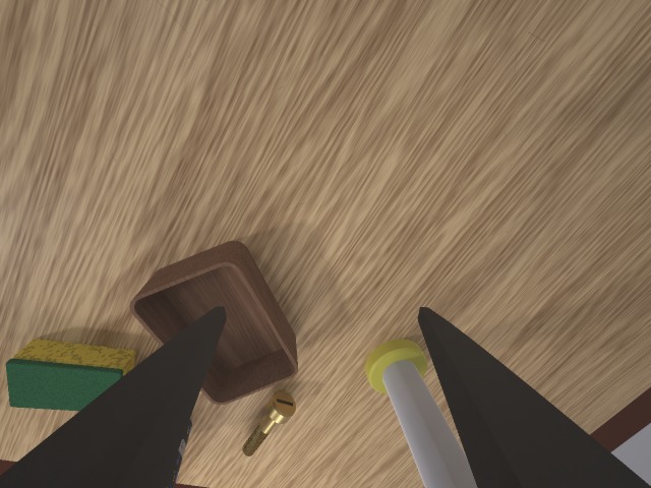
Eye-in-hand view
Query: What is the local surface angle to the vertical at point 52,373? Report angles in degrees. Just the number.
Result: 90
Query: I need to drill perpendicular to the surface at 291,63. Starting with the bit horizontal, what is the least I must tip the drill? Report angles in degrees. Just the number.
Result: 90
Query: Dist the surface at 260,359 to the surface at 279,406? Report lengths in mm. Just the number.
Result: 73
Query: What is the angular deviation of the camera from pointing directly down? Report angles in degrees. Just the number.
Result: 25
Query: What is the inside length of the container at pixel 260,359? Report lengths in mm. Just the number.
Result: 158
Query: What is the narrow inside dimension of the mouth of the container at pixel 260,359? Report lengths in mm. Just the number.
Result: 100
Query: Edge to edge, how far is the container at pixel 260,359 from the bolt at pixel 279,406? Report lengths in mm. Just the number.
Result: 60
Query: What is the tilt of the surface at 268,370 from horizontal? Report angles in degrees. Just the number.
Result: 90
